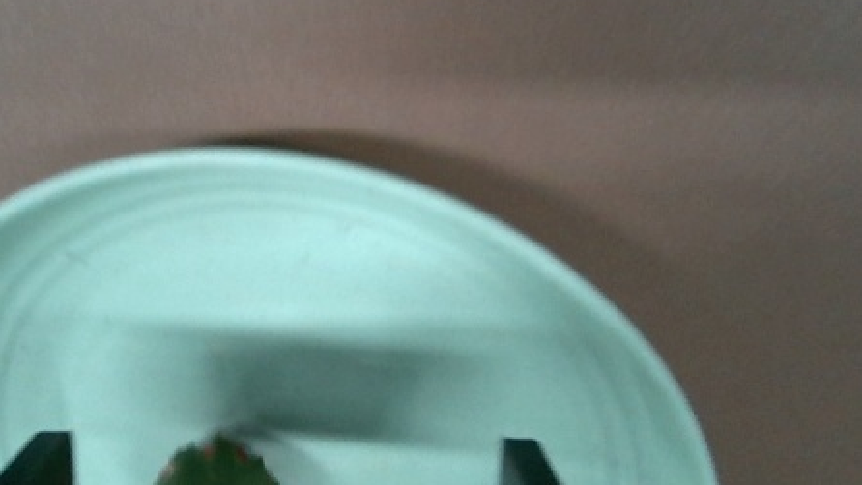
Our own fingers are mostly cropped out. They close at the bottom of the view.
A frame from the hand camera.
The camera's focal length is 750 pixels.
how far is the pale green plate at pixel (288,290) away from the gripper tips
Answer: 4.2 centimetres
